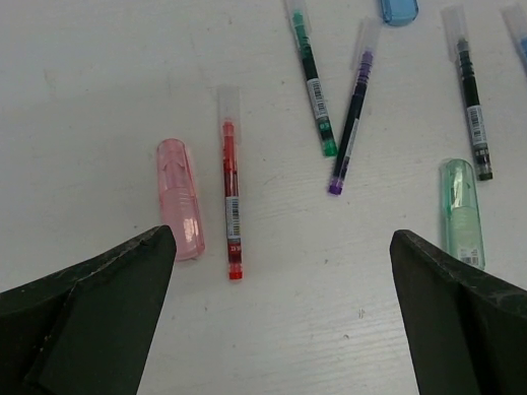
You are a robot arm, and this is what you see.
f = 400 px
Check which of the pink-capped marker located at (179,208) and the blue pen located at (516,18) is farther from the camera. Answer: the blue pen
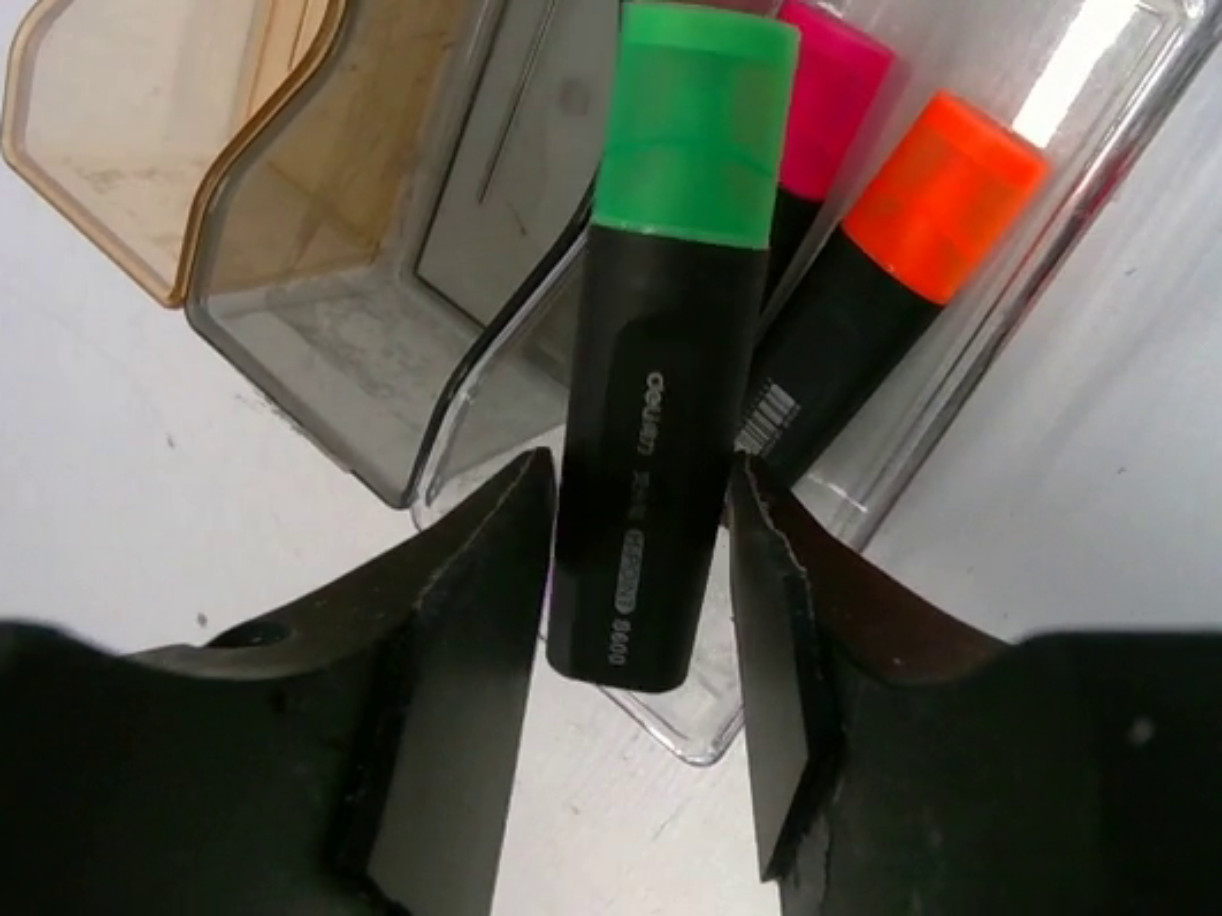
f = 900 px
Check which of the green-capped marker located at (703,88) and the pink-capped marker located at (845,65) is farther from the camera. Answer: the pink-capped marker
